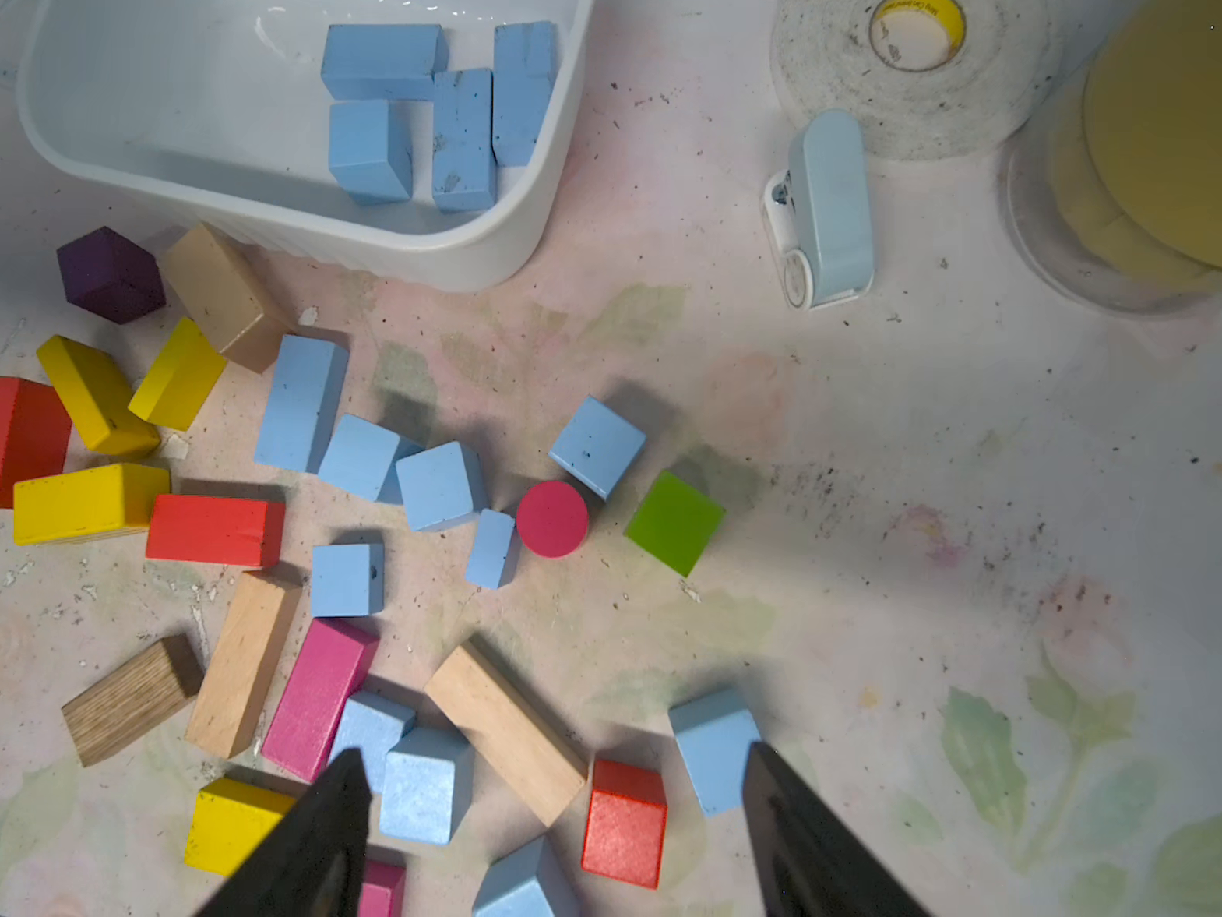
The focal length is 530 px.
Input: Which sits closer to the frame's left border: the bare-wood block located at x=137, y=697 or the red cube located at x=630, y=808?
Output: the bare-wood block
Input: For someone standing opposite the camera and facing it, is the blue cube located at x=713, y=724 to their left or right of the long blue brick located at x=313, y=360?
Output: left
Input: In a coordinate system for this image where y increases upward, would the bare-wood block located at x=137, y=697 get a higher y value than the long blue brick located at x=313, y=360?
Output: no
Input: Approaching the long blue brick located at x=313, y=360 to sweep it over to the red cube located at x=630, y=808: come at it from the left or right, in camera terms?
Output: left
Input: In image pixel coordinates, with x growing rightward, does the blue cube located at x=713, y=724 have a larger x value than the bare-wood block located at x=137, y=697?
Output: yes
